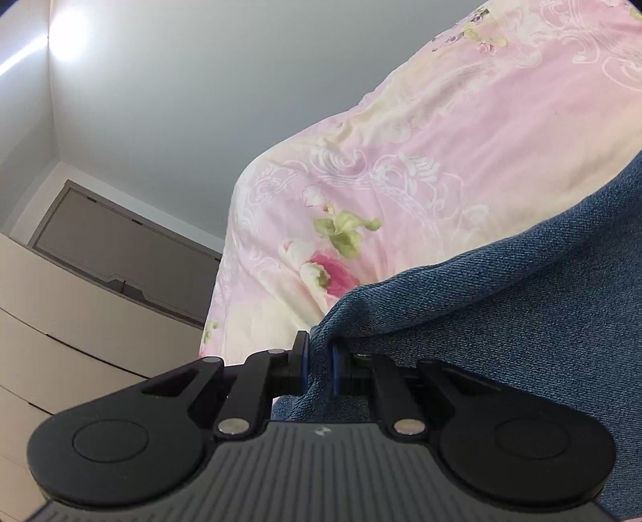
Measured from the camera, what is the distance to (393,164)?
385mm

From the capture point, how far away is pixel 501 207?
22.4 cm

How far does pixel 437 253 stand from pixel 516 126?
157 mm

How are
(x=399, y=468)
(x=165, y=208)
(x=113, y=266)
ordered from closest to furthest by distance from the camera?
(x=399, y=468) < (x=113, y=266) < (x=165, y=208)

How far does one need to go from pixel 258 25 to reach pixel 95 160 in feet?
6.030

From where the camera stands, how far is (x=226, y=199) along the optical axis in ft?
7.766

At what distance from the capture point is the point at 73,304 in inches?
49.74

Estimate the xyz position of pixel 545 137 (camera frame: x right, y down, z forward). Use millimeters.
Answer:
(201, -119, 198)

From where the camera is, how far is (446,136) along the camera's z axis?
1.022ft

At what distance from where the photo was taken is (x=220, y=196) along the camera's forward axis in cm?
233.4

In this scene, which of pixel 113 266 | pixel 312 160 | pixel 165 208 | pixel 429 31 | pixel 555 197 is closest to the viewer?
pixel 555 197

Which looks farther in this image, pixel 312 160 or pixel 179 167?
pixel 179 167

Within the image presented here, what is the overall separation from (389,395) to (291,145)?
22.38 inches

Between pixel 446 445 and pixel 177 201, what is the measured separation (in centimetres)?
276.9

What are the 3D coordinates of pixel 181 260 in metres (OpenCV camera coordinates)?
(-1.301, -0.068, 2.506)

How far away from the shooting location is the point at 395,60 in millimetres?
1321

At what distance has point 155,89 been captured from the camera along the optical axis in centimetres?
147.8

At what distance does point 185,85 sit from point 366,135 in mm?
1673

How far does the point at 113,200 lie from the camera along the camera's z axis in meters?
2.180

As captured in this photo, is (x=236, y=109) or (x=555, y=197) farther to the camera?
(x=236, y=109)

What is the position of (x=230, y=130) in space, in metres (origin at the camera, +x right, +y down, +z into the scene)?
(-0.626, -0.918, 1.788)

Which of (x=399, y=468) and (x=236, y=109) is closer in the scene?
(x=399, y=468)

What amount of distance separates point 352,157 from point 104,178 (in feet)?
8.820
